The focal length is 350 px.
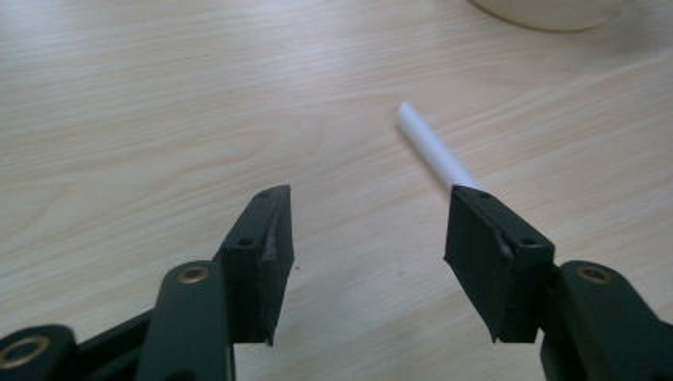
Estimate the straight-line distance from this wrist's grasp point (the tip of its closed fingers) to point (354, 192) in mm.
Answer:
54

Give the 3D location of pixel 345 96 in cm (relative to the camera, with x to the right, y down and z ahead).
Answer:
(0.5, -5.6, 20.5)

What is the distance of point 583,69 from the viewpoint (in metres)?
0.234

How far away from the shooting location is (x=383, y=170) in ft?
0.577

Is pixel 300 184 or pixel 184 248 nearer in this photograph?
pixel 184 248

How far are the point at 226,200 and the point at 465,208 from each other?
0.110 meters

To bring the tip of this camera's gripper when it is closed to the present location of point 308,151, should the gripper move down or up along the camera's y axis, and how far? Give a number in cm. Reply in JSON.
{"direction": "up", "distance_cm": 2.8}

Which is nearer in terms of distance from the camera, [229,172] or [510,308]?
[510,308]

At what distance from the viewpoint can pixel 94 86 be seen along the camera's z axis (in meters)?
0.196

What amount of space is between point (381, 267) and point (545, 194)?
9.6 centimetres

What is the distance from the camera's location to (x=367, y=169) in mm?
176

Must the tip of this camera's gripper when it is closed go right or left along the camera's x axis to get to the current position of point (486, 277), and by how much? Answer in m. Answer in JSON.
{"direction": "right", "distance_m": 0.026}

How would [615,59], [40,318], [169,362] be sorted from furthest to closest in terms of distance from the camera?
[615,59] → [40,318] → [169,362]

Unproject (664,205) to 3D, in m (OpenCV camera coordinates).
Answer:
(0.168, 0.008, 0.175)

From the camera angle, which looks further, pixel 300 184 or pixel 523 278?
pixel 300 184

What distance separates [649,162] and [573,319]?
0.192 metres

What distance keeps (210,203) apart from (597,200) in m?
0.192

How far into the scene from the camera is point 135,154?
0.563ft

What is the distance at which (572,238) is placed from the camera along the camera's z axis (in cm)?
16.1

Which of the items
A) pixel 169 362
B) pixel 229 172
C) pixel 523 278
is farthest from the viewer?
pixel 229 172

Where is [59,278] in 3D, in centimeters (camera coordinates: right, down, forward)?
(-11.0, 3.5, 13.6)

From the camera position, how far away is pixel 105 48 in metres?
0.215

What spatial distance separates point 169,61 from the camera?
212mm

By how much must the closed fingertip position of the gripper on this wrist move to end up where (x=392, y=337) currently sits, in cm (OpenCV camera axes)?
(1.2, 4.9, 1.9)

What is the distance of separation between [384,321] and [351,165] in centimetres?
7.7

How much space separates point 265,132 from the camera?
18.5 cm

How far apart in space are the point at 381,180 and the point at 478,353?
0.280ft
